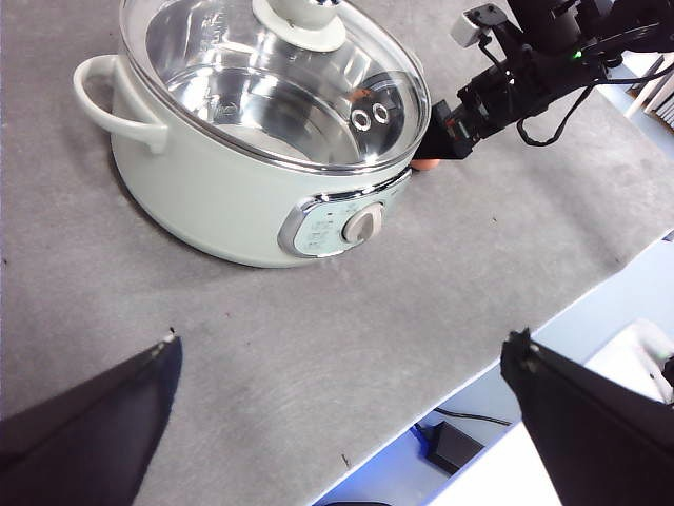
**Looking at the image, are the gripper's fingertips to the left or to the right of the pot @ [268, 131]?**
Right

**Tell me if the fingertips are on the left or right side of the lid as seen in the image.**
Left

